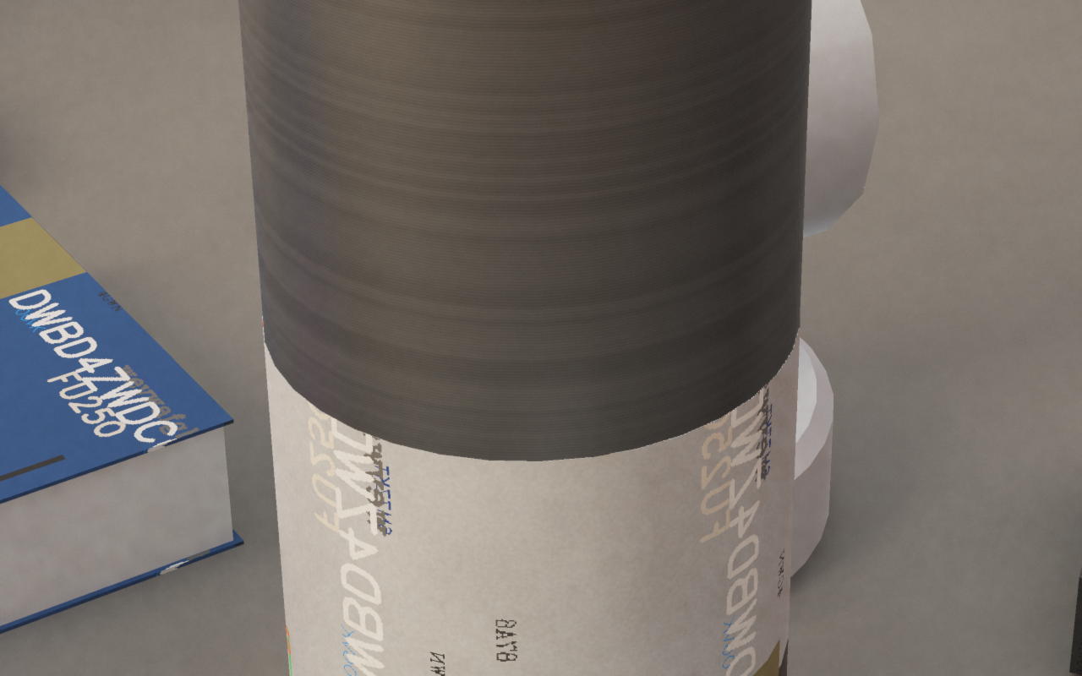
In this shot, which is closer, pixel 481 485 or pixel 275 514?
pixel 481 485

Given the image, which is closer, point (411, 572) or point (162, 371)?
point (411, 572)

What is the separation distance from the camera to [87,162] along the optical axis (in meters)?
0.85

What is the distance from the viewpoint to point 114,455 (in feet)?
2.16

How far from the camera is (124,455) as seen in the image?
658mm

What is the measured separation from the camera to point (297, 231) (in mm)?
442

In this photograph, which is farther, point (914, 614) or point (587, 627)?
point (914, 614)

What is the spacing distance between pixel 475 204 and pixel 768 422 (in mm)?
72

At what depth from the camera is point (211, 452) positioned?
0.67 metres

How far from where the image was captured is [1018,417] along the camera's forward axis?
729 millimetres

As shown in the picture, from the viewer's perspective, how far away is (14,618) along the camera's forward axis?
26.10 inches

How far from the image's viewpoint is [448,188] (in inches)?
16.53

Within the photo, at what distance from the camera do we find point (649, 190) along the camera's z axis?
1.387 feet

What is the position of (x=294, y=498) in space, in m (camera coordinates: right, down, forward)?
(-0.040, 0.026, 0.475)

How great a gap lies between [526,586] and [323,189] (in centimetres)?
7.2

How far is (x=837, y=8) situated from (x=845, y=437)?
0.462 ft

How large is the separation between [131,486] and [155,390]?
27 millimetres

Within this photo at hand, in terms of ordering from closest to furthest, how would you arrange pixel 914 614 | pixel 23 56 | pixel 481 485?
pixel 481 485 → pixel 914 614 → pixel 23 56

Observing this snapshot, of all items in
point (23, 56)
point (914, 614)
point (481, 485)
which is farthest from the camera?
point (23, 56)

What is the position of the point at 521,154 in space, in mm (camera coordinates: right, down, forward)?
(-3, -26, 415)

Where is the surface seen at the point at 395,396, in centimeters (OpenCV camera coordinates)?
(-2.2, 0.9, 44.3)

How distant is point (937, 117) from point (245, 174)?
0.20 m

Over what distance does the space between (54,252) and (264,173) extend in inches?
11.77
